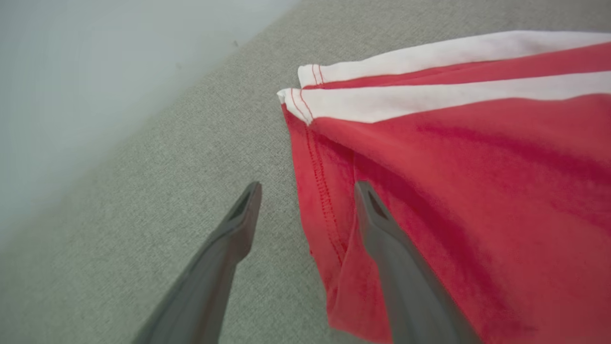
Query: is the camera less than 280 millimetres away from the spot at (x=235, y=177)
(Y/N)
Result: Y
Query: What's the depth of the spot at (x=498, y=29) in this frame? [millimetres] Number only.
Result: 178
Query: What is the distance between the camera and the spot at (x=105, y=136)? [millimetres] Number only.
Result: 316
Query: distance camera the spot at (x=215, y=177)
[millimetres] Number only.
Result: 157
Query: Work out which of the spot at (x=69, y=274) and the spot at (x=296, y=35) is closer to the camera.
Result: spot at (x=69, y=274)
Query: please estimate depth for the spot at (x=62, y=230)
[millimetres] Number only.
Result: 161
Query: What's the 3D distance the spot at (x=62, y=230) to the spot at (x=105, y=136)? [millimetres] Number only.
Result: 212
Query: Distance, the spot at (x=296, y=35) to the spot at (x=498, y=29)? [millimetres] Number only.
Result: 170
